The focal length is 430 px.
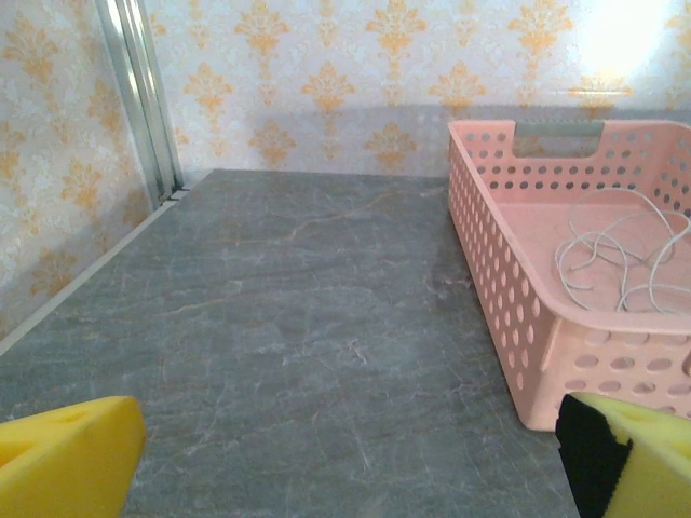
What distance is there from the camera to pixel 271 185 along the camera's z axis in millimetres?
494

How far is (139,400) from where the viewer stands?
234 mm

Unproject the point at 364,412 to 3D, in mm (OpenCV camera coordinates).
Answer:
(13, 81, 224)

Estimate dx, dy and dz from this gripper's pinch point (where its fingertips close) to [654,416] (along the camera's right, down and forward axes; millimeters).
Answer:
(56, -6, -17)

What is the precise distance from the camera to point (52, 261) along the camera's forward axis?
0.40m

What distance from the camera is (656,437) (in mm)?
69

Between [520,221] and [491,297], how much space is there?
16.7cm

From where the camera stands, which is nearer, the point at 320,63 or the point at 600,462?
the point at 600,462

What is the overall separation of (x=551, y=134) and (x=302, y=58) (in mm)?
268

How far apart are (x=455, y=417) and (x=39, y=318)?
0.937 feet

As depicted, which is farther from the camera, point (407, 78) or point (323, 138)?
point (323, 138)

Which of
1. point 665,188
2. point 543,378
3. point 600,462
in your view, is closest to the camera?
point 600,462

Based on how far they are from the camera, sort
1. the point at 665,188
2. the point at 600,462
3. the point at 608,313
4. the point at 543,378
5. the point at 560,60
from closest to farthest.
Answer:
the point at 600,462 < the point at 608,313 < the point at 543,378 < the point at 665,188 < the point at 560,60

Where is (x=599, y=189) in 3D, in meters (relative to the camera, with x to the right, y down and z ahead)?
(0.254, -0.069, 0.412)

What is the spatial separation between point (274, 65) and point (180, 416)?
0.39 m

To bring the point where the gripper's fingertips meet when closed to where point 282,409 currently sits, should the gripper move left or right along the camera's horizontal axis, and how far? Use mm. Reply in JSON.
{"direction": "left", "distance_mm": 32}

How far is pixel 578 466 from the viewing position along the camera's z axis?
0.09m

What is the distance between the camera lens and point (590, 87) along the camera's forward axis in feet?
1.43

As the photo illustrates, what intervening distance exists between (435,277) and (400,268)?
1.17 inches

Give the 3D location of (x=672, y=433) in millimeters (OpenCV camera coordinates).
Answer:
(55, 29, 70)

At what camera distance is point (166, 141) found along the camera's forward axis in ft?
1.73

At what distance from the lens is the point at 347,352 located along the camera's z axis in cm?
26.2

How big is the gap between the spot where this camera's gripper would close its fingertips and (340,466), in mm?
123

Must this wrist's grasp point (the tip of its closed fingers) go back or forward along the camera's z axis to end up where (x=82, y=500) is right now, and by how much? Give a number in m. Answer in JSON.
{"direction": "back", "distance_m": 0.017}

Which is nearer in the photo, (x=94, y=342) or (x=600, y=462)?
(x=600, y=462)

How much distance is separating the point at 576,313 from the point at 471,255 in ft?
0.51

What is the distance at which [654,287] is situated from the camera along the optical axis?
0.992ft
